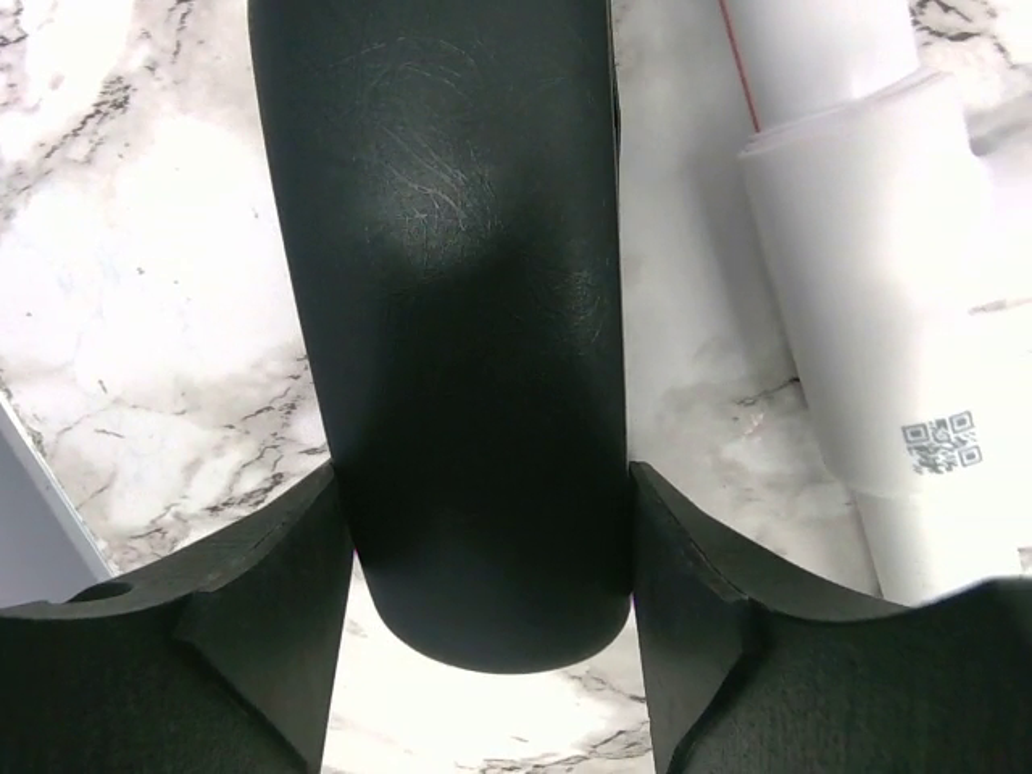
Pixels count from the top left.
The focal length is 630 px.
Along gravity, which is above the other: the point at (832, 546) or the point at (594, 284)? point at (594, 284)
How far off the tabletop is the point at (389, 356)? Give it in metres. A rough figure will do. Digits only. 0.04
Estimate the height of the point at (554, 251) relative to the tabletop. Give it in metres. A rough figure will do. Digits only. 0.03
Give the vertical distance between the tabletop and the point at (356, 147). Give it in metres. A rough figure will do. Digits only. 0.04
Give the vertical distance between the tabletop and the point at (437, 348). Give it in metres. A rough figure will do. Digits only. 0.04
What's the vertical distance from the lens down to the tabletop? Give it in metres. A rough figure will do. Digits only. 0.14
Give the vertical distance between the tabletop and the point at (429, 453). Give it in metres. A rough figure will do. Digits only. 0.04
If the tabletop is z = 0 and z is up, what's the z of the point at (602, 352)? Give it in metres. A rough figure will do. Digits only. 0.03
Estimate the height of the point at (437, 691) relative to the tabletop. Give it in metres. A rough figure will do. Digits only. 0.00
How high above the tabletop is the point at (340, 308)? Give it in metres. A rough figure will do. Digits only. 0.04
